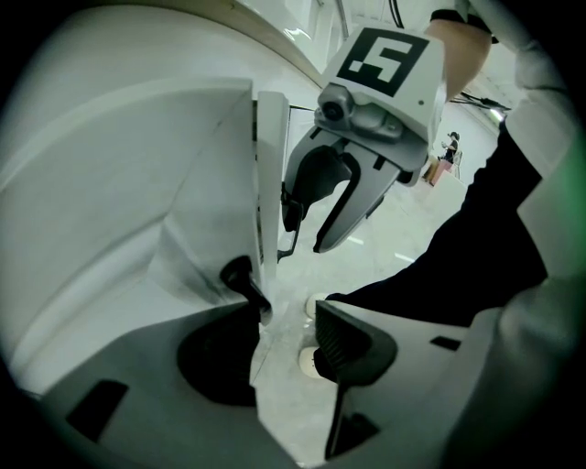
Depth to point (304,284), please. 68.2 cm
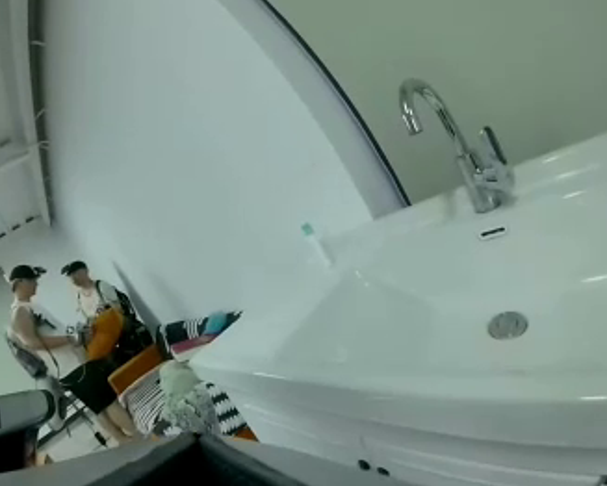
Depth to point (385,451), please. 33.4 cm
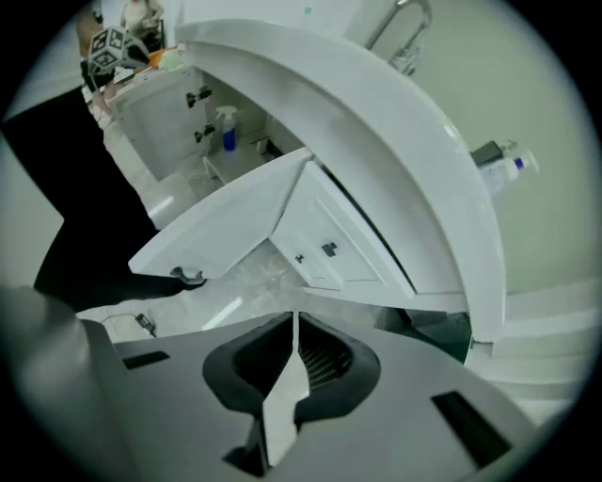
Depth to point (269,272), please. 79.4 cm
